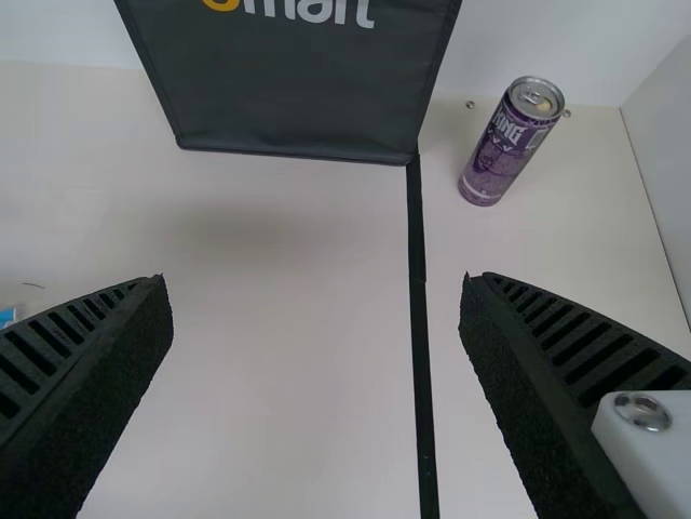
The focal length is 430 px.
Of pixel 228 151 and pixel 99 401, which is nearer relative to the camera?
pixel 99 401

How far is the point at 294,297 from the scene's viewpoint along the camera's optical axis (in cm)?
45.6

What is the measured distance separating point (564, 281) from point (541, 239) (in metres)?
0.057

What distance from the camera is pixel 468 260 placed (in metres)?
0.490

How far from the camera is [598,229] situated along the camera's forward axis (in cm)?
52.1

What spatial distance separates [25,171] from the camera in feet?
1.638

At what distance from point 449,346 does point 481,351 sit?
0.361m

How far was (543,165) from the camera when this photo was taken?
55.7 centimetres

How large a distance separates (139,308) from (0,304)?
457mm

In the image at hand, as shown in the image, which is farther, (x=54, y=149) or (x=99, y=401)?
(x=54, y=149)

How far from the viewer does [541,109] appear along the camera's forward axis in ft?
1.330

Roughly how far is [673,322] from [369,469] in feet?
1.244

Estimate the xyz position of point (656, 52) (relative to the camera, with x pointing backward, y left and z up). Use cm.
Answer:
(-53.4, -39.5, 26.2)

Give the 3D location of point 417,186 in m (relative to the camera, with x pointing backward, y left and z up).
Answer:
(-0.528, -0.088, 0.090)

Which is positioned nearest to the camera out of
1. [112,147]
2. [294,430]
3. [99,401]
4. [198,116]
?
[99,401]

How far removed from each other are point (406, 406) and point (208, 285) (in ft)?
0.787

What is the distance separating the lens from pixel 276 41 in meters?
0.399

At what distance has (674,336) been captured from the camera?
1.537ft

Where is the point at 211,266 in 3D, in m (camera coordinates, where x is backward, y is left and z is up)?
(-0.465, 0.148, -0.008)

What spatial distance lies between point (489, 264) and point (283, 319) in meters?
0.242

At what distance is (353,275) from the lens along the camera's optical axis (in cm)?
47.2

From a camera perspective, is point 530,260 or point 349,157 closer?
point 530,260

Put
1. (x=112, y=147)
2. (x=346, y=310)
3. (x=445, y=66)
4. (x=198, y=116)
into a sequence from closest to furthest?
(x=346, y=310)
(x=198, y=116)
(x=112, y=147)
(x=445, y=66)
